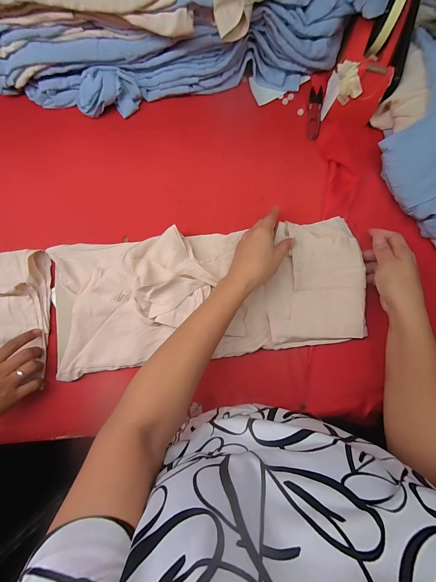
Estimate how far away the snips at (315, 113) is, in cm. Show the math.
Endpoints: (320, 87), (315, 140)
Physical size ≈ 9.6 cm
Size in pixels = sqrt((320 - 315)^2 + (140 - 87)^2) = 53 px
Focal length ≈ 250 px
Depth = focal length * physical size / size in pixels = 250 * 9.6 / 53 = 45.3 cm
